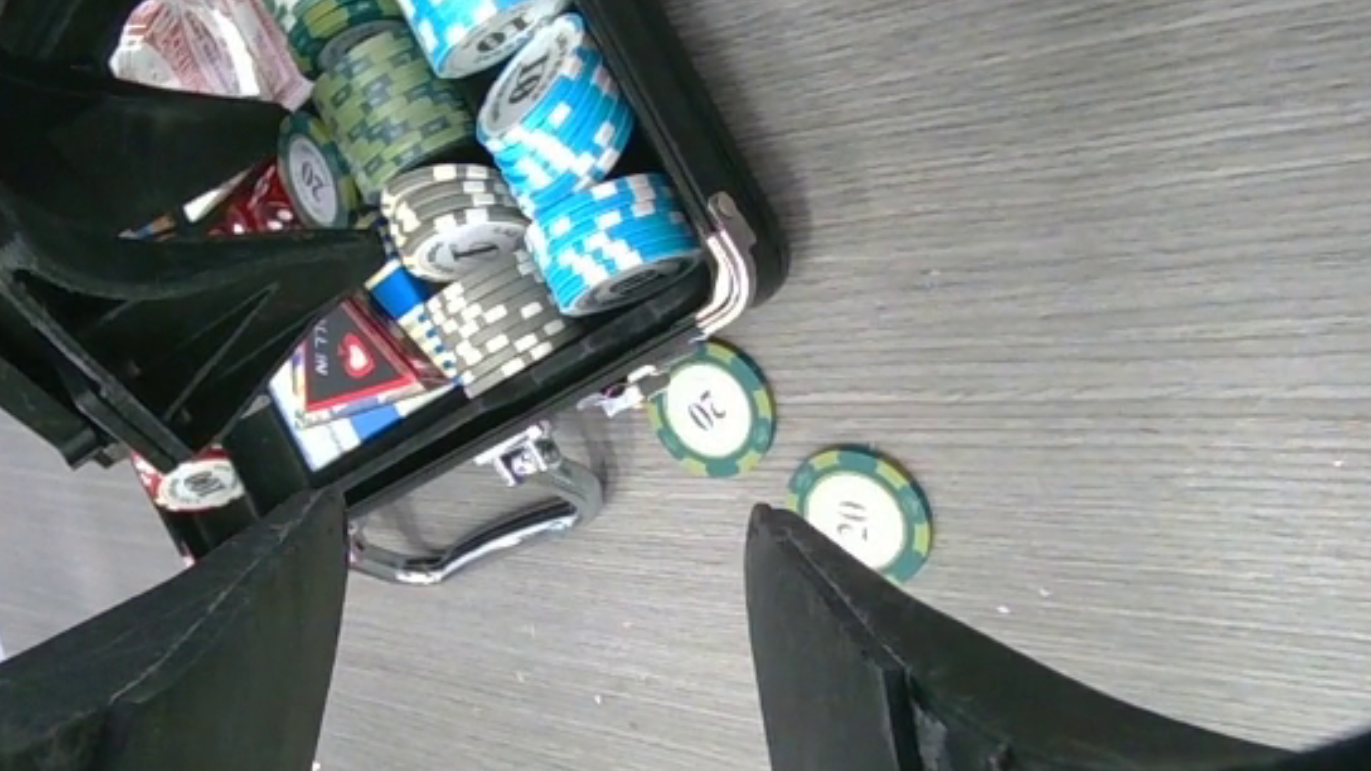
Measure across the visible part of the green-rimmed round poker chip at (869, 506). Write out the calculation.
Physical span ~ 3.7 cm
Edges: (810, 462), (929, 551)
Span in pixels = sqrt((929 - 810)**2 + (551 - 462)**2) = 149 px
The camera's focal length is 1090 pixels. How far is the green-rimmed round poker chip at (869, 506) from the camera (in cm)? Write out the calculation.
Distance from the camera = focal length * physical span / span in pixels = 1090 * 3.7 / 149 = 27.1 cm
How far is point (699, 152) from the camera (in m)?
0.254
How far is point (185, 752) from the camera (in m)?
0.086
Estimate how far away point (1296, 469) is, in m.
0.222
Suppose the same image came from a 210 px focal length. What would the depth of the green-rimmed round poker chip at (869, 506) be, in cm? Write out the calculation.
Distance from the camera = focal length * physical span / span in pixels = 210 * 3.7 / 149 = 5.2 cm
